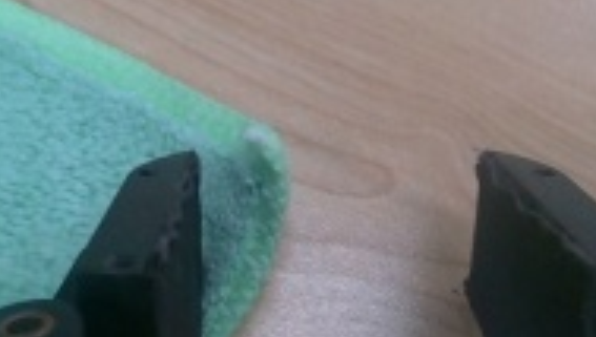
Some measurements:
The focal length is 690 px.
Operator: Between the surface at (83, 225) and the surface at (275, 64), what's closest to the camera?
A. the surface at (275, 64)
B. the surface at (83, 225)
Robot: B
Operator: Give the depth of the surface at (74, 29) relative to the camera.
A. 2.4 inches
B. 0.6 inches
C. 1.2 inches
D. 5.0 inches
Robot: D
Operator: I'd like the distance from the camera to the surface at (257, 26).
A. 9.3 inches
B. 5.1 inches
Robot: B
